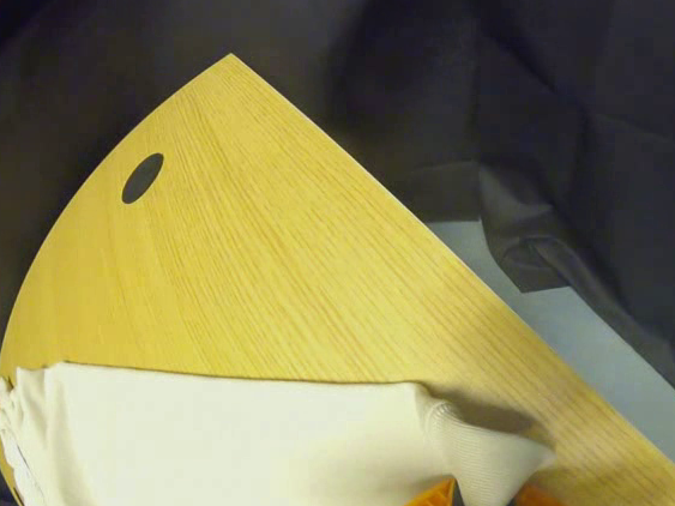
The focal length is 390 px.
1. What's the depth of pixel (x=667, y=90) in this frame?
around 9.6 inches
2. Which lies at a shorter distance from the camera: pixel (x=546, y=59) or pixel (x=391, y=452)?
pixel (x=391, y=452)
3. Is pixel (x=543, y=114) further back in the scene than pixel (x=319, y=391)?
yes
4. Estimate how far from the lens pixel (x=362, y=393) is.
around 5.8 inches
